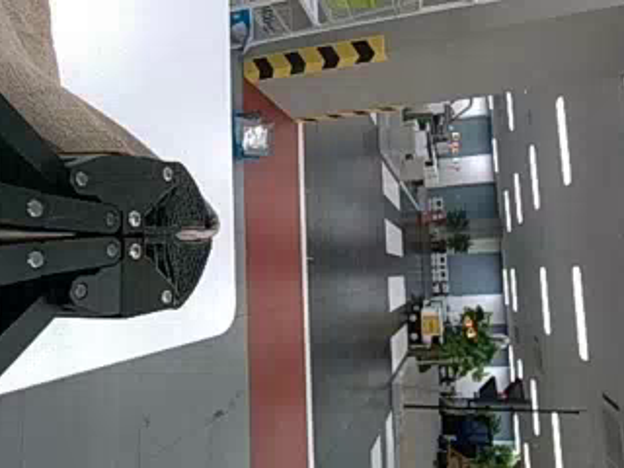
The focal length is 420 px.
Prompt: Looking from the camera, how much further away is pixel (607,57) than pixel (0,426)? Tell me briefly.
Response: Just about 1.08 m.

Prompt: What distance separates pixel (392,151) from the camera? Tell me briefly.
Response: About 7.13 m from the camera.

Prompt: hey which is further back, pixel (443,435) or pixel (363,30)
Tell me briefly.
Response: Farther: pixel (443,435)

